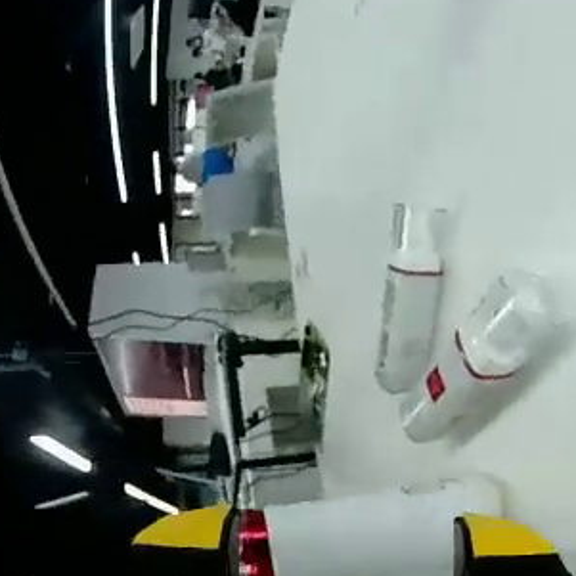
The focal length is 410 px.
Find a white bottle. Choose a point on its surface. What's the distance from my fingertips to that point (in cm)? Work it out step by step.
Where the fingertips would meet: pixel (368, 494), depth: about 12.8 cm
White bottle: pixel (414, 263), depth: about 23.1 cm
Forward = object depth - fingertip depth = 23.1 - 12.8 = 10.3 cm
Right of the fingertips: about 3.5 cm
Down from the fingertips: about -9.4 cm
Total distance = sqrt(forward^2 + right^2 + down^2) = sqrt(10.3^2 + 3.5^2 + (-9.4)^2) = 14.4 cm
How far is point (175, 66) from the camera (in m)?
4.576
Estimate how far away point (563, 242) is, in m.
0.148
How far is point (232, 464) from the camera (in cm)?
60.0
